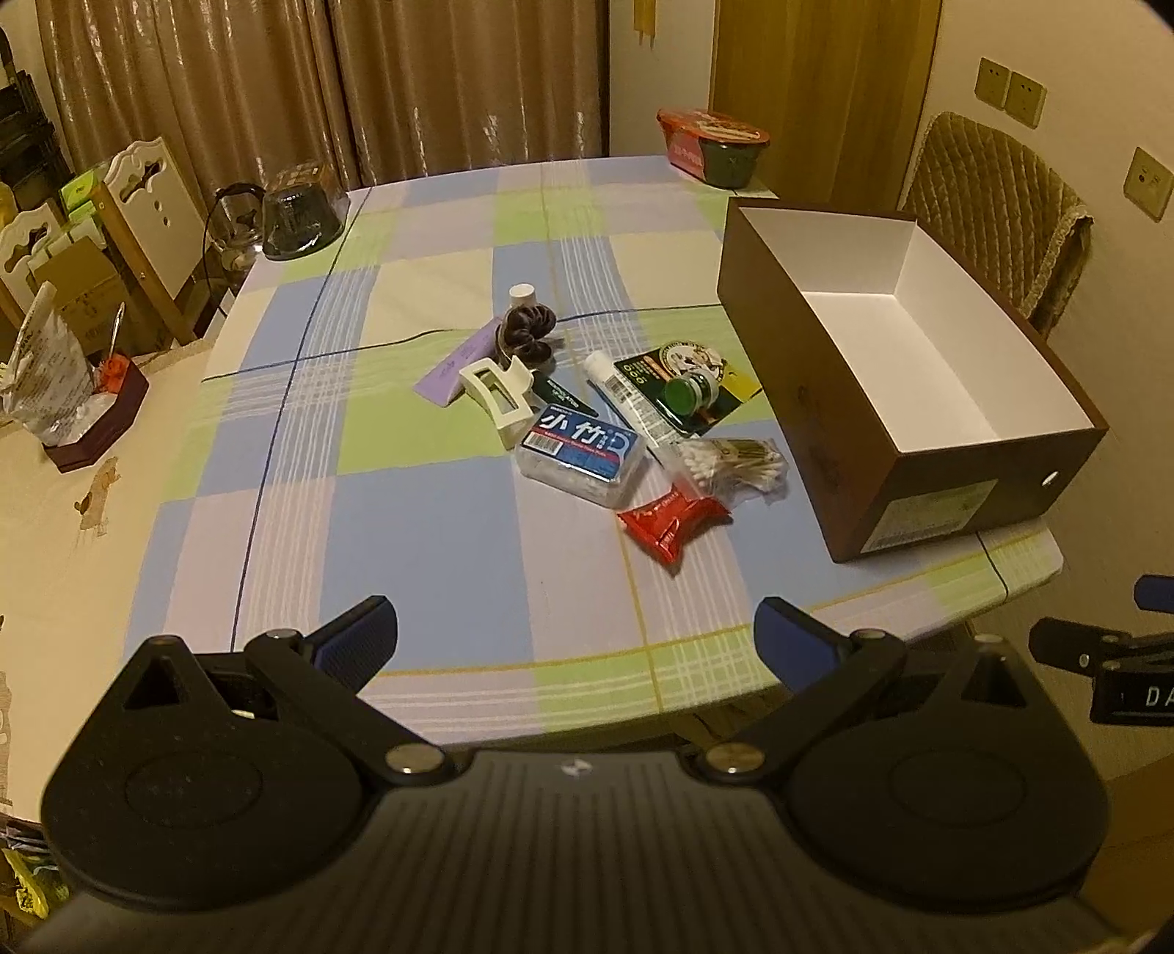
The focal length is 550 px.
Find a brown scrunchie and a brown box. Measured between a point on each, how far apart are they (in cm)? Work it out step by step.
Brown scrunchie: pixel (527, 323), depth ≈ 46.9 cm
Brown box: pixel (927, 415), depth ≈ 44.7 cm
Gap across the image ≈ 38.7 cm
Depth gap = 46.9 - 44.7 = 2.2 cm
Total distance = √(gap across the image² + depth gap²) = √(38.7² + 2.2²) = 38.8 cm
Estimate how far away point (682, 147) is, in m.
0.753
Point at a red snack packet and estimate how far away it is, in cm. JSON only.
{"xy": [670, 521], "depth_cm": 36.0}
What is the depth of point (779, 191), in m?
0.965
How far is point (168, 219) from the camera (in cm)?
97.7
